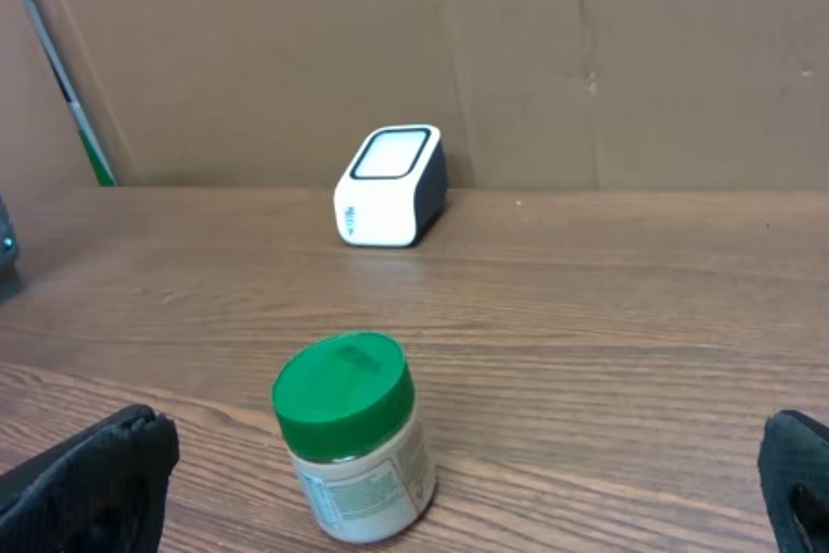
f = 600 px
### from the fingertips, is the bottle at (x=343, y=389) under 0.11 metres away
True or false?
false

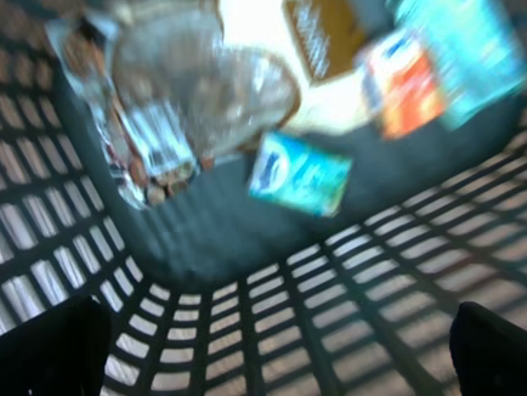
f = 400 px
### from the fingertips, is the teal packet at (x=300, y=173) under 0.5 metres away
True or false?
true

